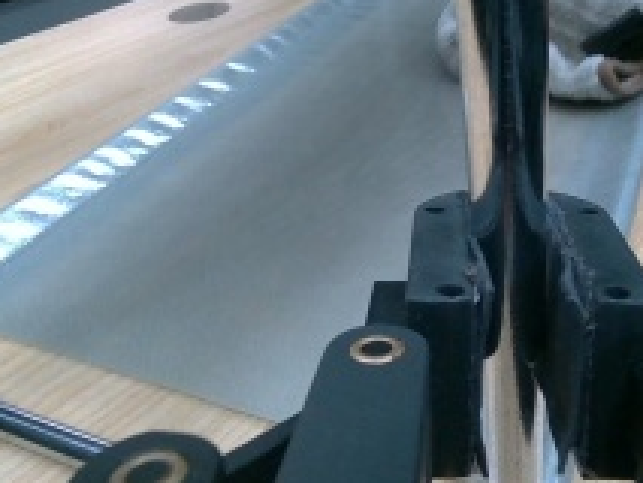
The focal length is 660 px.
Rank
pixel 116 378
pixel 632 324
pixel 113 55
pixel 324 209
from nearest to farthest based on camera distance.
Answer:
1. pixel 632 324
2. pixel 116 378
3. pixel 324 209
4. pixel 113 55

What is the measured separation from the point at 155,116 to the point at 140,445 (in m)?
0.363

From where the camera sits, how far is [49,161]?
38.1cm

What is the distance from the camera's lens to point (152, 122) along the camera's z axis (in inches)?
15.76

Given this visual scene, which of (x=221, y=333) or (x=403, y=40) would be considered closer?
(x=221, y=333)

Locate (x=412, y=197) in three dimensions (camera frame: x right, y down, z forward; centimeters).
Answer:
(4.2, -2.0, 29.6)

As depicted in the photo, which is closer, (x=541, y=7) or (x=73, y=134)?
(x=541, y=7)

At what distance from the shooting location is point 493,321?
0.290 ft

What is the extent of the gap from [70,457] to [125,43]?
374mm

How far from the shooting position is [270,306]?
0.256 metres

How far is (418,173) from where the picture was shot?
31.0 centimetres

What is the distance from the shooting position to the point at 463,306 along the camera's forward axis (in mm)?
77

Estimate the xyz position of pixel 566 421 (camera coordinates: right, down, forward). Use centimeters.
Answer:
(3.1, 2.3, 8.0)

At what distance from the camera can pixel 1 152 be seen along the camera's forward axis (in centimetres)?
39.9

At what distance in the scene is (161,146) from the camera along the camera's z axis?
374 mm

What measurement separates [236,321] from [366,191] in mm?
91

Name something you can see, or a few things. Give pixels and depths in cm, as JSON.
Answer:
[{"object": "rack post", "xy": [496, 31], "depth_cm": 7.4}]

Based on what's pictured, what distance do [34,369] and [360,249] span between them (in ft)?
0.407
